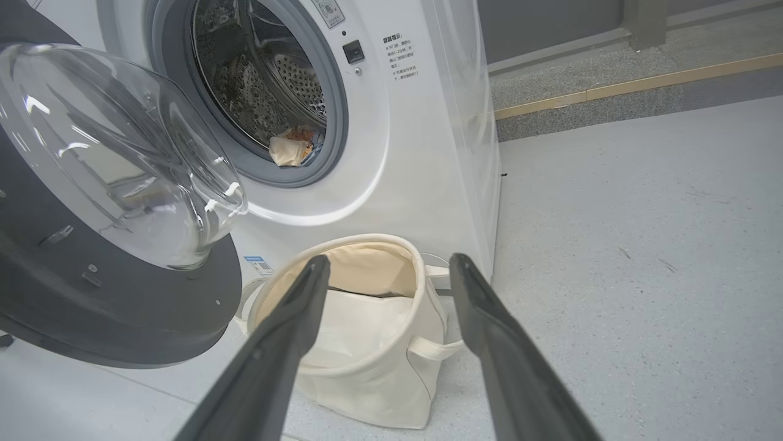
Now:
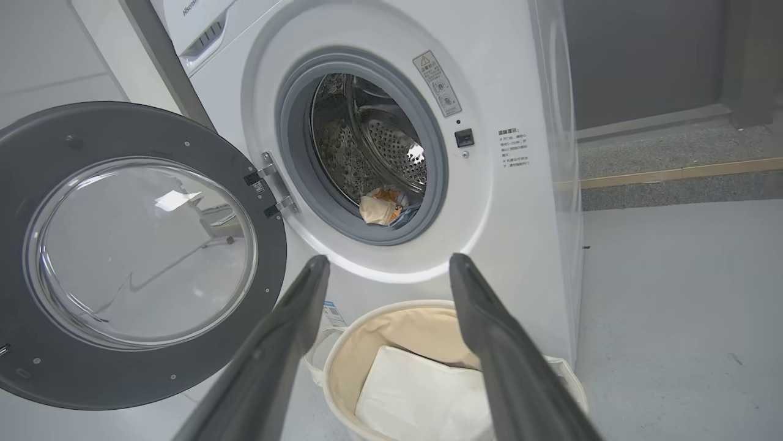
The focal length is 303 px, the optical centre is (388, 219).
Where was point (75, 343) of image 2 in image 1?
out of view
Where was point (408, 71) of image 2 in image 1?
out of view
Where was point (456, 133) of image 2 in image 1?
[344, 47]
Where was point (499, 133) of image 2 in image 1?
[384, 41]
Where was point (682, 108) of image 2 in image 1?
[588, 33]
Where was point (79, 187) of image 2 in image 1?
out of view
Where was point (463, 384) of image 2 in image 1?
[393, 310]
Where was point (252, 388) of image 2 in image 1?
on the gripper
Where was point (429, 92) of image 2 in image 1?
[309, 1]
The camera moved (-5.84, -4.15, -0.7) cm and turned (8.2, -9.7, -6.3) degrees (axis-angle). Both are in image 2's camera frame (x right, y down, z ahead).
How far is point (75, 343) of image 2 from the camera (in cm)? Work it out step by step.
Same point in image 1: out of view, so can't triangulate
Estimated depth ≈ 38.3 cm
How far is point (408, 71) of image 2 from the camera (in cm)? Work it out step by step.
Same point in image 1: out of view, so can't triangulate
Estimated depth ≈ 38.7 cm
